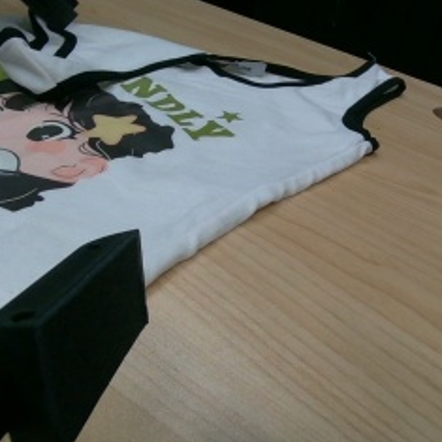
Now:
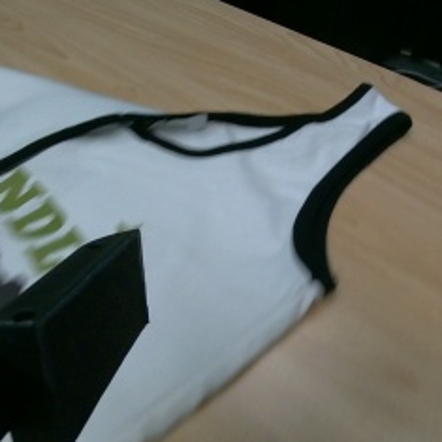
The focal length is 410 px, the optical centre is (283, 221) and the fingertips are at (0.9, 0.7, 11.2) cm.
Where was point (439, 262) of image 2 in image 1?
[437, 150]
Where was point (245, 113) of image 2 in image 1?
[291, 67]
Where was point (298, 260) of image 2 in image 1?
[353, 131]
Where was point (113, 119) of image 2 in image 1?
[201, 57]
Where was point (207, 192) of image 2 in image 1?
[277, 103]
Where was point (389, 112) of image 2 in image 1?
[389, 77]
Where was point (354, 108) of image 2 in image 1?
[365, 73]
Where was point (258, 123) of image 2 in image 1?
[300, 76]
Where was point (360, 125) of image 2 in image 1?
[371, 81]
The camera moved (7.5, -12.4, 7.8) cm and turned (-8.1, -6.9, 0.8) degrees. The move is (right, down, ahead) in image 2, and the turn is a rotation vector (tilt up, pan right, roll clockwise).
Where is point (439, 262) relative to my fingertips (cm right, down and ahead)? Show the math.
Match in image 1: (437, 150)
Lens distortion: small
Corrected for the turn = (437, 150) rotated by (8.1, 6.9, -0.8) degrees = (502, 80)
Disparity in y = 80 - 262 = -182 px
Pixels from centre = 80 - 221 = -141 px
Depth = (focal length * move down - pixels from centre * move ahead) / disparity = (410 * (-12.4) - (-141) * 7.8) / (-182) = (-5084 - (-1099.8)) / (-182) = -3984.2 / (-182) = 21.9 cm
Right of the camera = (x - centre x) * depth / focal length = (439 - 283) * 21.9 / 410 = 8.3 cm
Down from the camera = (y - centre y) * depth / focal length = (262 - 221) * 21.9 / 410 = 2.2 cm
From the fingertips = (right, down, depth) - fingertips = (8.3, 2.2, 21.9) - (0.9, 0.7, 11.2) = (7.4, 1.5, 10.7) cm
Between the fingers? no
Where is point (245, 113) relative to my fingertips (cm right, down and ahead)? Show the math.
Match in image 1: (291, 67)
Lens distortion: small
Corrected for the turn = (291, 67) rotated by (8.1, 6.9, -0.8) degrees = (340, -6)
Disparity in y = -6 - 113 = -119 px
Pixels from centre = -6 - 221 = -227 px
Depth = (focal length * move down - pixels from centre * move ahead) / disparity = (410 * (-12.4) - (-227) * 7.8) / (-119) = (-5084 - (-1770.6)) / (-119) = -3313.4 / (-119) = 27.8 cm
Right of the camera = (x - centre x) * depth / focal length = (245 - 283) * 27.8 / 410 = -2.6 cm
Down from the camera = (y - centre y) * depth / focal length = (113 - 221) * 27.8 / 410 = -7.3 cm
From the fingertips = (right, down, depth) - fingertips = (-2.6, -7.3, 27.8) - (0.9, 0.7, 11.2) = (-3.5, -8.0, 16.6) cm
Between the fingers? no
